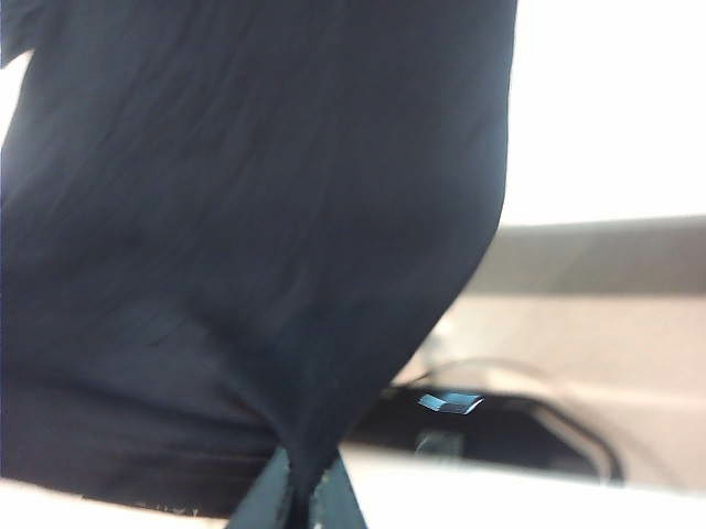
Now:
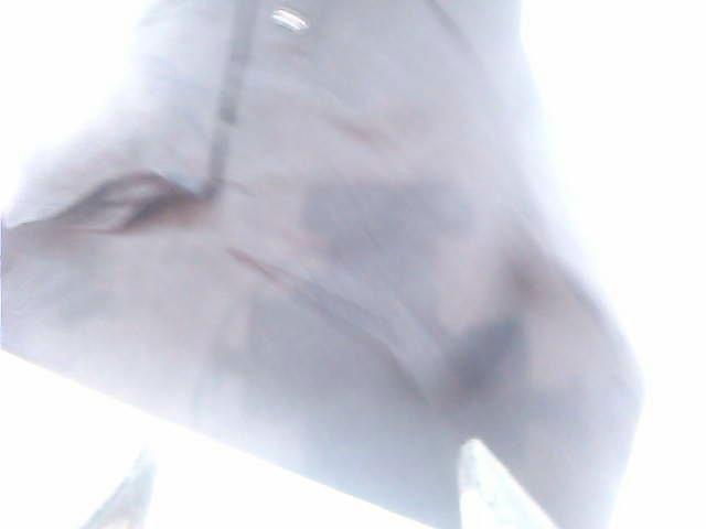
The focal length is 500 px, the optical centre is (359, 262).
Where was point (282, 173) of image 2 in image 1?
out of view
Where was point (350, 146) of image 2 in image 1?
out of view
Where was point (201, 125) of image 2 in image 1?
out of view
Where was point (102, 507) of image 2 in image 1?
on the gripper
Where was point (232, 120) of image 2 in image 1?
out of view
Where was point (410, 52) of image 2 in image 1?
out of view
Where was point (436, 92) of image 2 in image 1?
out of view
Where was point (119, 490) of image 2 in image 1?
on the gripper
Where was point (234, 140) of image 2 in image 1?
out of view
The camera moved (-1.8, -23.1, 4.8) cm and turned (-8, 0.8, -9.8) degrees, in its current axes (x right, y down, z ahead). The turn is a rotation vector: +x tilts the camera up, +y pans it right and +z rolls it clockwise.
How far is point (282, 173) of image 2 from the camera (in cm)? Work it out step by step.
Match in image 1: out of view, so can't triangulate
Depth ~ 30.1 cm
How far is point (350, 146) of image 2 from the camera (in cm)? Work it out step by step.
Match in image 1: out of view, so can't triangulate
Depth ~ 29.5 cm
